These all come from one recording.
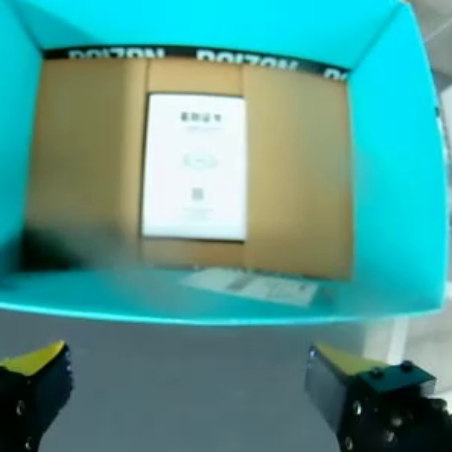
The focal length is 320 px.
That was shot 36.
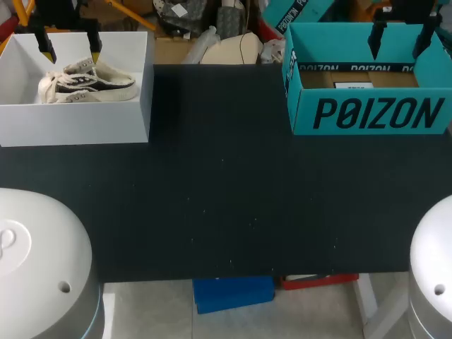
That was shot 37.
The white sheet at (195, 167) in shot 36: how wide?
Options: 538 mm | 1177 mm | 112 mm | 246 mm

112 mm

